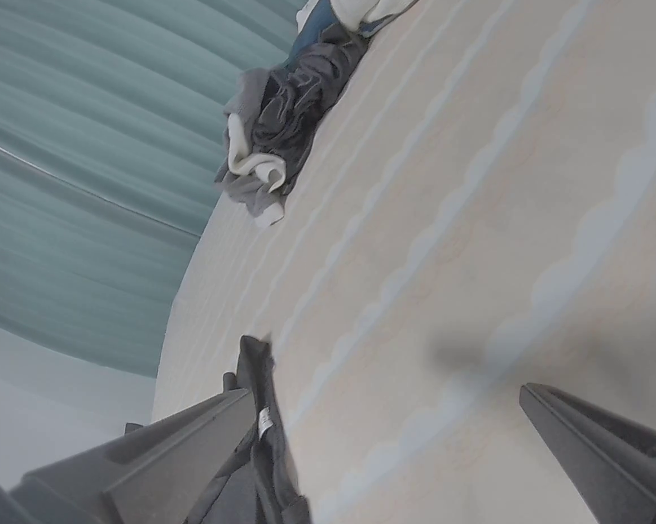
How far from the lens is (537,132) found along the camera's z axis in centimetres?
11.2

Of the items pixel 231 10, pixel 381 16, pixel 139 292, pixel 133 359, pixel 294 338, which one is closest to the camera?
pixel 294 338

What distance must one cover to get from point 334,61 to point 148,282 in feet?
6.777

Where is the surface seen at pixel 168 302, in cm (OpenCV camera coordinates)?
(-118.9, 30.1, 207.9)

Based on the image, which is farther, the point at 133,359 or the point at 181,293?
the point at 133,359

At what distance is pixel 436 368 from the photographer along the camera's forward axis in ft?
0.411

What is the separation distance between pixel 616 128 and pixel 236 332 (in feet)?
1.435

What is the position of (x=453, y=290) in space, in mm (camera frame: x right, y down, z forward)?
(60, 14, 132)

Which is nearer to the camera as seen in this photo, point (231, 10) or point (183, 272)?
point (231, 10)

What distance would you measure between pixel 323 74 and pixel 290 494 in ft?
1.518

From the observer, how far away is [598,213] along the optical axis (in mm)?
80

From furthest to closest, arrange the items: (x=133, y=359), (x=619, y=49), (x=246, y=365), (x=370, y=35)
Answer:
(x=133, y=359)
(x=370, y=35)
(x=246, y=365)
(x=619, y=49)

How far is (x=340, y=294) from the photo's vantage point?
0.215 meters

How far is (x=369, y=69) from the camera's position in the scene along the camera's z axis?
334 mm

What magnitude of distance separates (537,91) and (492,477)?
0.185 m

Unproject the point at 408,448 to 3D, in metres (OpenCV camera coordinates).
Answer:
(0.035, 0.088, 0.121)

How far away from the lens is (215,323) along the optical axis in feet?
1.747

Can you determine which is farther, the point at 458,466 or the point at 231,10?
the point at 231,10

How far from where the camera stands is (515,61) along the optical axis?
0.439 feet

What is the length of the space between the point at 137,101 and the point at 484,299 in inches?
71.16

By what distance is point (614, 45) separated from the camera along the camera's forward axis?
0.255 ft

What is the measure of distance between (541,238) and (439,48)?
0.715 feet

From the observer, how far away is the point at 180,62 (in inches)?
48.90
